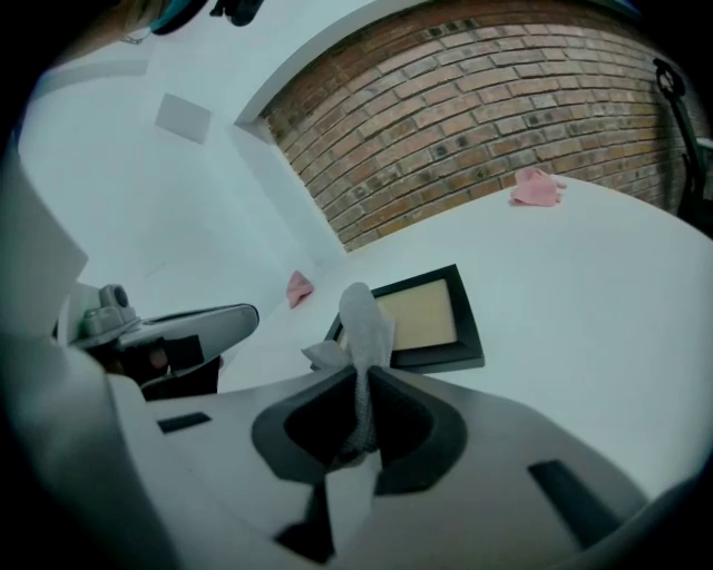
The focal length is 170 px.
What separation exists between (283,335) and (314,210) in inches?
21.86

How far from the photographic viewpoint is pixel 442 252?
8.98 inches

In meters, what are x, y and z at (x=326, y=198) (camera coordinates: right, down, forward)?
(-0.148, -0.353, 0.634)

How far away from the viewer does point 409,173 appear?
507 mm

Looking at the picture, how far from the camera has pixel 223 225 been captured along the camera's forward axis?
46.0 centimetres

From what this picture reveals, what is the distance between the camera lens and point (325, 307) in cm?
28.3

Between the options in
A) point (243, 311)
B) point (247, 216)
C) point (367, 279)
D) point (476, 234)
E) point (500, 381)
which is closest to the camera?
point (500, 381)

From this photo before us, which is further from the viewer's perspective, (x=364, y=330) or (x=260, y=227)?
(x=260, y=227)

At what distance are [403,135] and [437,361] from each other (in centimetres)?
64.8

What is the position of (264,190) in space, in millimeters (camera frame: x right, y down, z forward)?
(-330, -316, 473)

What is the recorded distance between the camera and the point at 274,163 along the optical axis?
20.80 inches

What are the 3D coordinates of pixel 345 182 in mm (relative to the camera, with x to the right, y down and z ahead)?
(-66, -392, 578)

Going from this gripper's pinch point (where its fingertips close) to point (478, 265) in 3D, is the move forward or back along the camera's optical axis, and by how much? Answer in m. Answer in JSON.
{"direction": "forward", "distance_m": 0.059}

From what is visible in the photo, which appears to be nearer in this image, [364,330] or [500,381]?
[500,381]

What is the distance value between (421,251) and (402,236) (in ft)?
0.397

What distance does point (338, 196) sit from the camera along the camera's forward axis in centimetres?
61.8

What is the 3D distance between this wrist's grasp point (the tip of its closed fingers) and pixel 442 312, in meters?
0.085

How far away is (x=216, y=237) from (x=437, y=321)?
64.5 centimetres

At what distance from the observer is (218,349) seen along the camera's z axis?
8.9cm

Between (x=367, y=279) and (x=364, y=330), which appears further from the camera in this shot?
(x=367, y=279)

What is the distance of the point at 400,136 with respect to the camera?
44.4cm

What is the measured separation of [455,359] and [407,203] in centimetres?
59.6

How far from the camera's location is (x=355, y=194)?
1.957 feet

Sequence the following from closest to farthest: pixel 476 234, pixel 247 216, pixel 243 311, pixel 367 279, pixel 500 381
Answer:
pixel 500 381 < pixel 243 311 < pixel 476 234 < pixel 367 279 < pixel 247 216

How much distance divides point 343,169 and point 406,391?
689mm

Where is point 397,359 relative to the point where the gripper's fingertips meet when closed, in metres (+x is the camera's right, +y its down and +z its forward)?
(0.033, 0.004, 0.015)

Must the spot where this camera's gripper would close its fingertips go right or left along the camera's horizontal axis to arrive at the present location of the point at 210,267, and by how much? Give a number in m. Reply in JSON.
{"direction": "left", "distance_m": 0.452}
